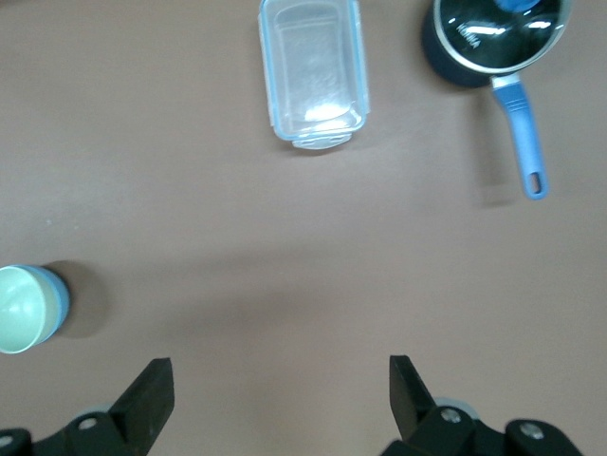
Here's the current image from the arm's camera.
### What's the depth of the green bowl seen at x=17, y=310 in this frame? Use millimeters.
Depth: 605 millimeters.

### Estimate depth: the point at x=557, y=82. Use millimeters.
About 556 millimeters.

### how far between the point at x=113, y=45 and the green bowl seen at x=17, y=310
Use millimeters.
Close to 463 millimeters.

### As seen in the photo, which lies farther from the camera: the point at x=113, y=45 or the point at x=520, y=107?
The point at x=113, y=45 sits farther back.

